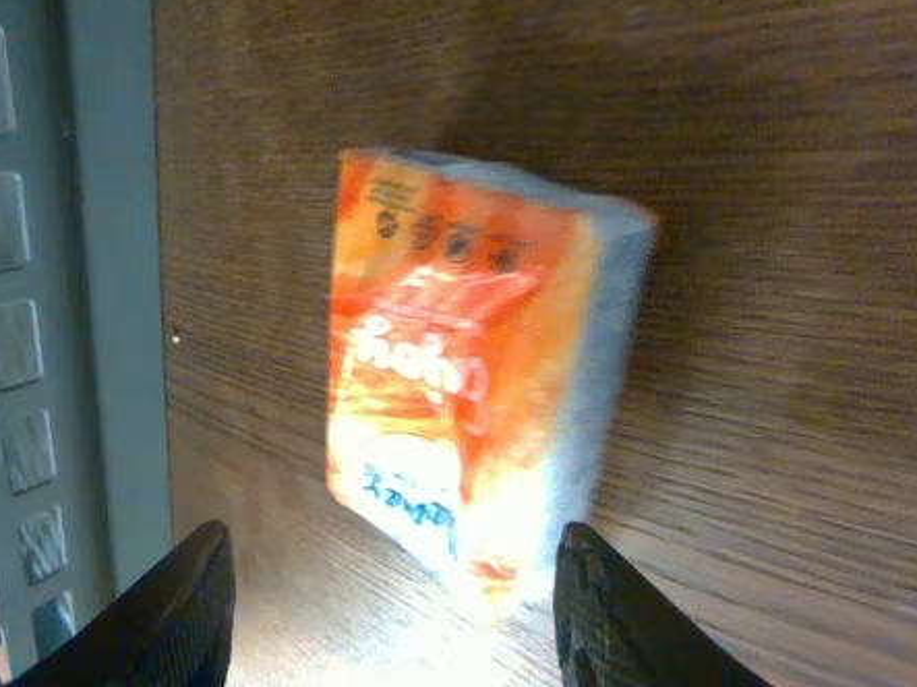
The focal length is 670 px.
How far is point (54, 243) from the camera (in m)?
0.203
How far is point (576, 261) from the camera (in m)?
0.095
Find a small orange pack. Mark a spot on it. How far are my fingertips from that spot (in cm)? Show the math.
Where the fingertips would meet: pixel (383, 558), depth ≈ 9.5 cm
Small orange pack: pixel (489, 261), depth ≈ 10.1 cm
Ahead = object depth - fingertip depth = 10.1 - 9.5 = 0.6 cm
Right of the fingertips ≈ 1.6 cm
Down from the fingertips ≈ -4.2 cm
Total distance = √(ahead² + right² + down²) = √(0.6² + 1.6² + (-4.2)²) = 4.5 cm
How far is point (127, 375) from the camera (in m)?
0.241
